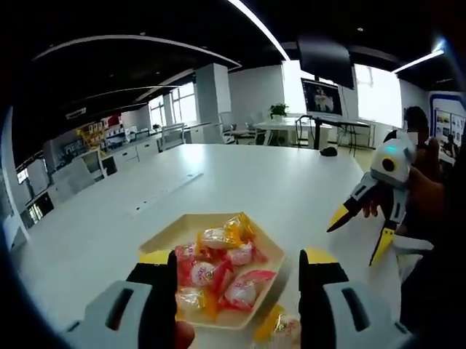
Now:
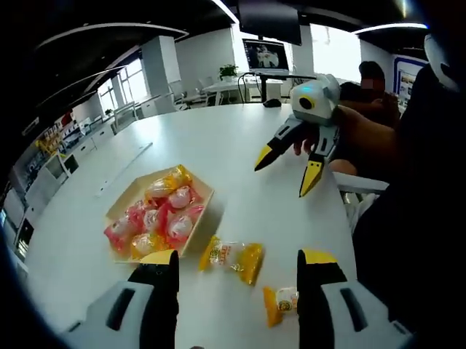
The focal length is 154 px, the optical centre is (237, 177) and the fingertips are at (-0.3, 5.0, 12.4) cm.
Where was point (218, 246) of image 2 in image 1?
[284, 318]
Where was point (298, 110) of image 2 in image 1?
[379, 170]
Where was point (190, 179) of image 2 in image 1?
[253, 233]
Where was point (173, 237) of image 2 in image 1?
[232, 304]
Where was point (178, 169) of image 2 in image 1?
[240, 218]
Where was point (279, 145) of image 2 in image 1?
[354, 206]
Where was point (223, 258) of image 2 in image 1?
[289, 332]
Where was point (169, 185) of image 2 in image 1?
[231, 239]
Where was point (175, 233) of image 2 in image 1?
[236, 301]
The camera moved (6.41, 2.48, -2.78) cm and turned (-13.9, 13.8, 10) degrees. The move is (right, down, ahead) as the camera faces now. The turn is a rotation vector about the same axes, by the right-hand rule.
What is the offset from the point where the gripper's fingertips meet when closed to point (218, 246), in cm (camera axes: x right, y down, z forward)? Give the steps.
In image 1: (284, 318)
Lens distortion: too large to triangulate
Depth ~ 17.1 cm
Right of the camera ~ -2.3 cm
Down from the camera ~ 8.3 cm
Offset = (right, down, depth) - fingertips = (-2.3, 8.3, 17.1) - (-0.3, 5.0, 12.4) = (-2.0, 3.3, 4.7) cm
Would closing now pinch that exact spot? no
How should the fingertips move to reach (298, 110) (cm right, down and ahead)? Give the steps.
In image 1: (379, 170)
Lens distortion: too large to triangulate
Depth ~ 22.4 cm
Right of the camera ~ 10.0 cm
Down from the camera ~ -11.1 cm
Offset = (right, down, depth) - fingertips = (10.0, -11.1, 22.4) - (-0.3, 5.0, 12.4) = (10.3, -16.1, 10.0) cm
Would closing now pinch that exact spot? no
